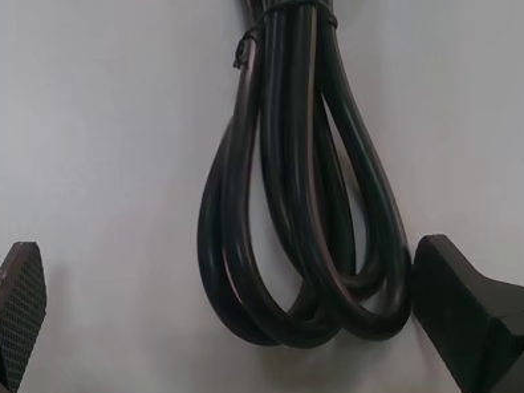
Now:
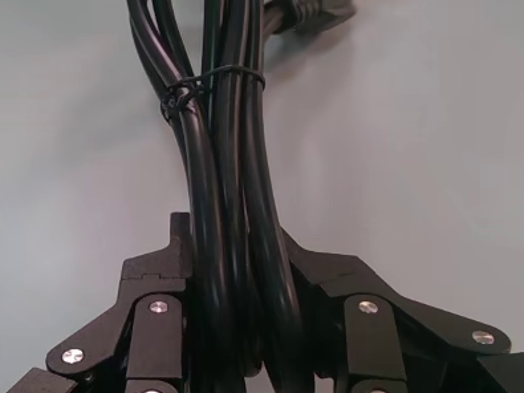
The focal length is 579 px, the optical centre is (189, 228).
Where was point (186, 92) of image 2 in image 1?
moved
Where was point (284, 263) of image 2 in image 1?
moved
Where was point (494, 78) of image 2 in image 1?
out of view
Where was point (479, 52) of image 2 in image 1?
out of view
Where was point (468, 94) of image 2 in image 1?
out of view
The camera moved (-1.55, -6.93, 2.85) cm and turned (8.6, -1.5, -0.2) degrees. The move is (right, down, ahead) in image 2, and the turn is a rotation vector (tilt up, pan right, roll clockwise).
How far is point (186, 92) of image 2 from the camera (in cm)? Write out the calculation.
Match in image 1: it moved, so can't triangulate
Estimated depth ≈ 13.9 cm
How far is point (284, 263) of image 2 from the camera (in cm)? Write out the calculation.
Match in image 1: it moved, so can't triangulate
Estimated depth ≈ 13.0 cm
